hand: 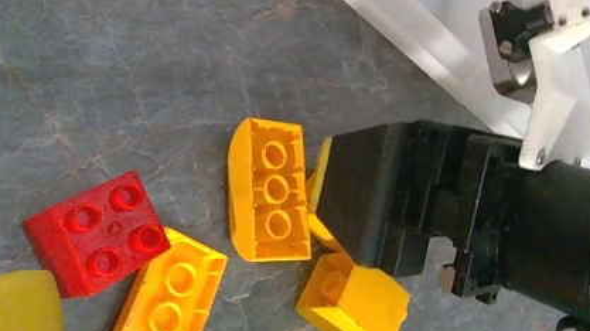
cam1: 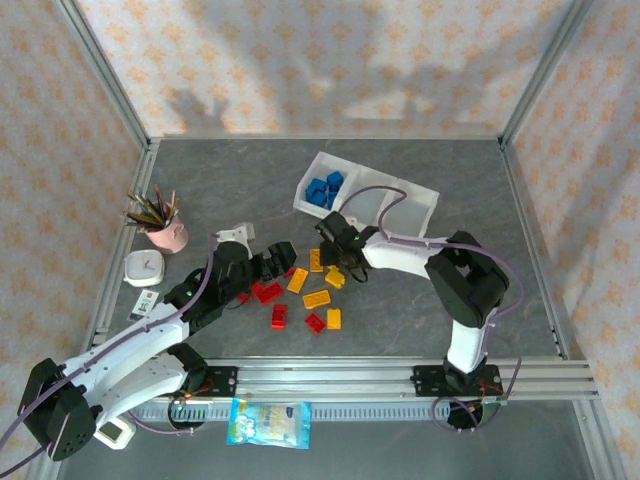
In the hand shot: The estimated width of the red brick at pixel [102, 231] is 4 cm.
